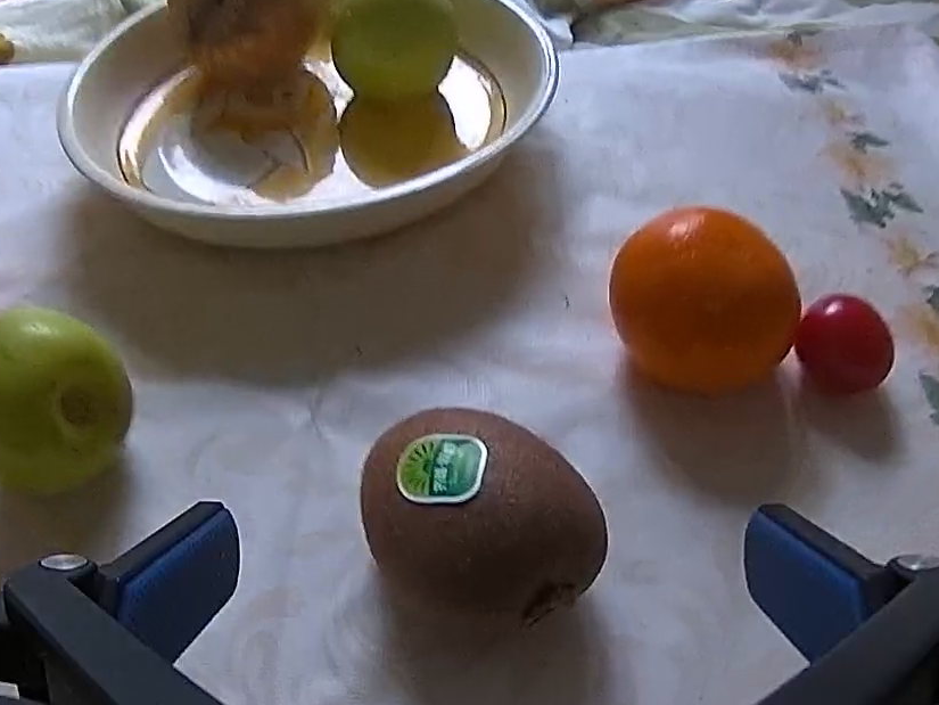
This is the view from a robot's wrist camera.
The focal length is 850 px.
Give your best guess for how wide the kiwi located at (477, 518) is. Measure in inches. Roughly is fine. Return JSON. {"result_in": 2}
depth of the green apple located at (41, 395)
Measure in inches. Roughly is fine. Return JSON. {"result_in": 8}
The plate — depth in inches? Roughly is fine. Return JSON. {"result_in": 12}
please estimate depth for the kiwi located at (477, 518)
Measure in inches. Roughly is fine. Return JSON. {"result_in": 7}
